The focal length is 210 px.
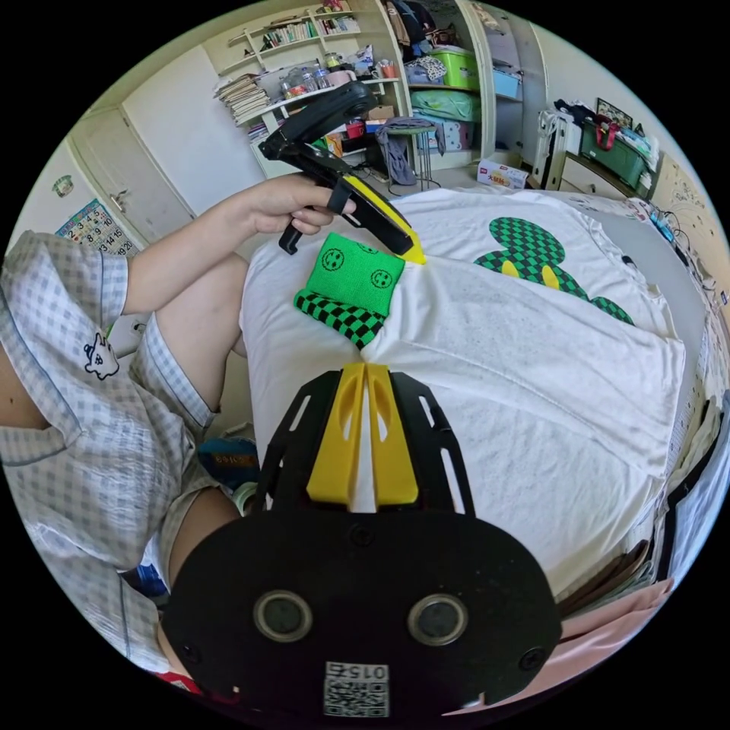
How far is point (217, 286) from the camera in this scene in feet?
1.444

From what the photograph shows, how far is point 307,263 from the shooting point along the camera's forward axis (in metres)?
0.377

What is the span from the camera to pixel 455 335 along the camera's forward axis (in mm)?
262

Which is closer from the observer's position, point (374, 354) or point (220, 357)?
point (374, 354)

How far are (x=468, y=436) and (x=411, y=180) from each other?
2515 millimetres

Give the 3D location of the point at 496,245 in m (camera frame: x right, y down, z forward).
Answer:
(0.250, -0.239, 0.329)

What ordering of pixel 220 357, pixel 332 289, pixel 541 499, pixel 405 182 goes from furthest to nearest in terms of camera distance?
pixel 405 182 > pixel 220 357 > pixel 332 289 > pixel 541 499

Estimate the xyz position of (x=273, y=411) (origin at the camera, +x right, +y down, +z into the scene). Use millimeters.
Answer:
(-134, 59, 285)

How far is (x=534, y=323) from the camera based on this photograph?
23.9cm

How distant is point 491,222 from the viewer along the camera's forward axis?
0.362 meters

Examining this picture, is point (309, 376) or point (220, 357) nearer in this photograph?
point (309, 376)

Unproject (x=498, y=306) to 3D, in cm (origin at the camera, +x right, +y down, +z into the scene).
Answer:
(18.6, -8.9, 26.2)

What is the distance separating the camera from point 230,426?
1136 millimetres

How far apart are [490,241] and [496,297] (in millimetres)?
171

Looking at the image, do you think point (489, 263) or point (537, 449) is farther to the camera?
point (489, 263)

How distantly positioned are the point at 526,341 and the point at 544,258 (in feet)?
0.778

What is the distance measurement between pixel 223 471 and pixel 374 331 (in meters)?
0.840

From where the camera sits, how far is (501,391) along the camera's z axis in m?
0.228

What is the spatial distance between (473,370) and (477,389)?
0.024 metres

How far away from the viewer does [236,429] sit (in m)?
1.069

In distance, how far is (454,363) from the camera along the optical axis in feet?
0.822

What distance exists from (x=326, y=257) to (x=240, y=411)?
1.214 m

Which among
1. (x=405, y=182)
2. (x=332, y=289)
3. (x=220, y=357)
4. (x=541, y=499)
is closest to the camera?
(x=541, y=499)
